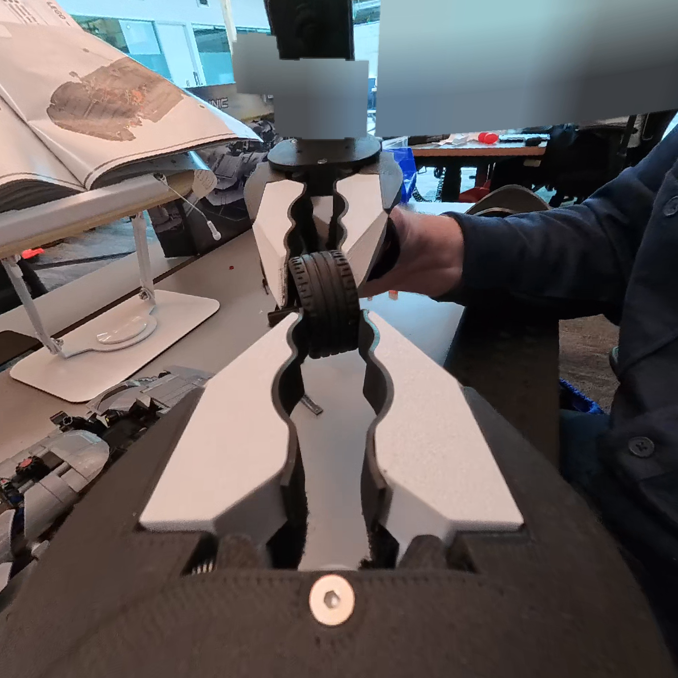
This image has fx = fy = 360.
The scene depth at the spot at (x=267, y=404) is 0.087 m.
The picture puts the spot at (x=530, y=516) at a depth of 0.063 m.
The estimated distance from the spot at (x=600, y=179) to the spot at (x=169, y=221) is 1.962 m.
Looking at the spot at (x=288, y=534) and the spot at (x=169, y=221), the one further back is the spot at (x=169, y=221).
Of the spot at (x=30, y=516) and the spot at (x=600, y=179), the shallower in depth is the spot at (x=30, y=516).
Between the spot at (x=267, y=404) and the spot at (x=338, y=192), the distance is 0.149 m.
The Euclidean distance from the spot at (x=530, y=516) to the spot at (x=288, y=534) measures 0.214 m.
